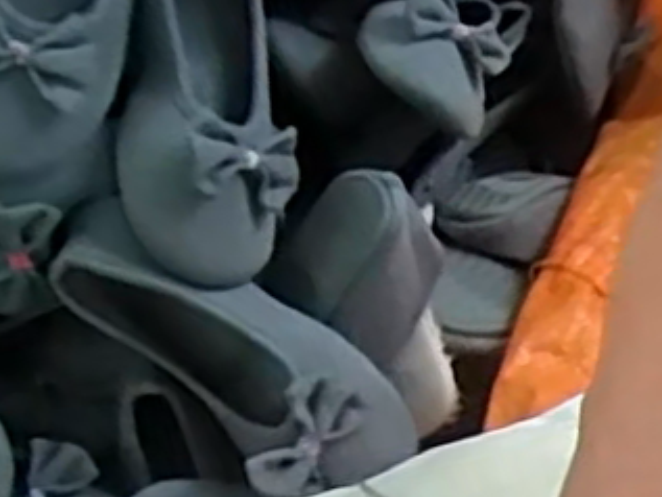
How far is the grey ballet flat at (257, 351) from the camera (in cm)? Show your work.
Edges: (92, 207), (369, 477)
True size ≈ 21.7 cm
Size in pixels = √((369 - 92)² + (477 - 207)²) = 387 px
Focal length ≈ 1230 px
Distance = focal length · true size / size in pixels = 1230 · 21.7 / 387 = 69.0 cm
